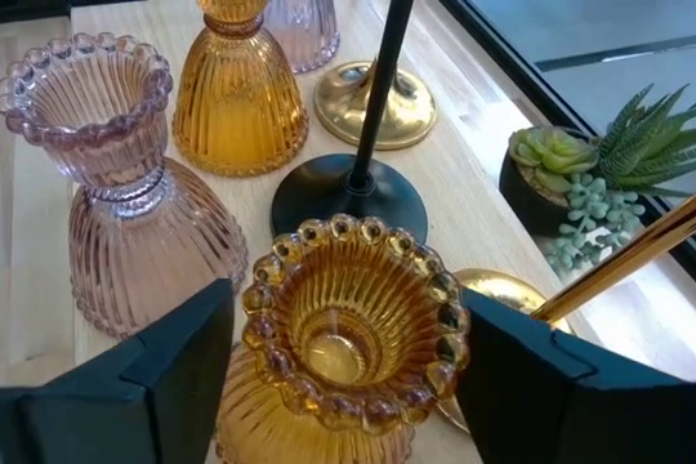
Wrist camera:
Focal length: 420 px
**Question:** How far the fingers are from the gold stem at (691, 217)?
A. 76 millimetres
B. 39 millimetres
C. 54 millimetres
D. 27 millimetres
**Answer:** A. 76 millimetres

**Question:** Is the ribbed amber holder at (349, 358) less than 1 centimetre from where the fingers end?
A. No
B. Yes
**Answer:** A. No

